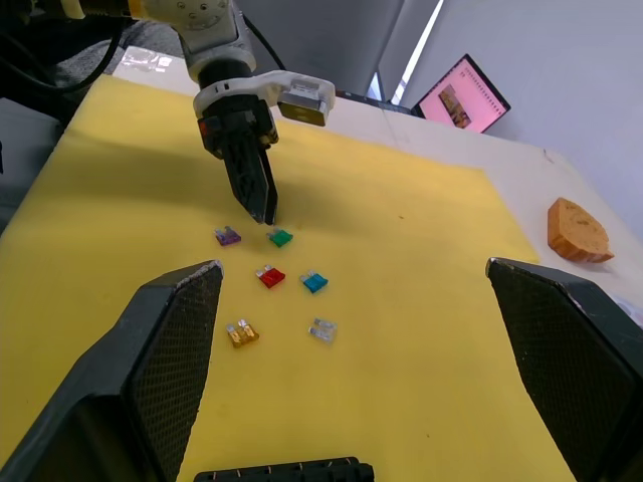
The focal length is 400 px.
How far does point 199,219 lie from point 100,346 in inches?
10.97

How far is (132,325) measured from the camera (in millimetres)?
66

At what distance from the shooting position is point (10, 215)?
280 millimetres

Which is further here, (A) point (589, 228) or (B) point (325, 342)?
(A) point (589, 228)

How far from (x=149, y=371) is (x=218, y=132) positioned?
10.96 inches

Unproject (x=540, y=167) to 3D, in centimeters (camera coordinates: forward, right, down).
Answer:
(70.9, 39.9, -13.3)

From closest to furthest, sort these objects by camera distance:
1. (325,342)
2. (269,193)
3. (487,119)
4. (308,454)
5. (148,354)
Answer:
(148,354)
(308,454)
(325,342)
(269,193)
(487,119)

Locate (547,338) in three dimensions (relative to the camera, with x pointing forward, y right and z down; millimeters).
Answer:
(78, 45, 20)

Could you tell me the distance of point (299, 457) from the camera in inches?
8.96

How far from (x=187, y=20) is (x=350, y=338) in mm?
282

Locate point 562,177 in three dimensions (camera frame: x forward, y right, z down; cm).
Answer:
(70.9, 44.1, -11.5)

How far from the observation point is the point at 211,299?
0.098 meters

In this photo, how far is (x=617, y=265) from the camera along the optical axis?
55.4 cm

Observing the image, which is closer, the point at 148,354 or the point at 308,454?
the point at 148,354

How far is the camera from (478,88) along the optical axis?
112.4cm

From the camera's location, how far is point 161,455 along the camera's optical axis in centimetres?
6.5

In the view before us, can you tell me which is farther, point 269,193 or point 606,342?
point 269,193

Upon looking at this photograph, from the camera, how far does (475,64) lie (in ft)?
3.802

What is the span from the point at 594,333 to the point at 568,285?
0.042 ft

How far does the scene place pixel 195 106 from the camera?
12.46 inches

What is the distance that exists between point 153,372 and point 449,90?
4.453ft

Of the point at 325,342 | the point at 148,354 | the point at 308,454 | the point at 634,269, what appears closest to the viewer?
the point at 148,354
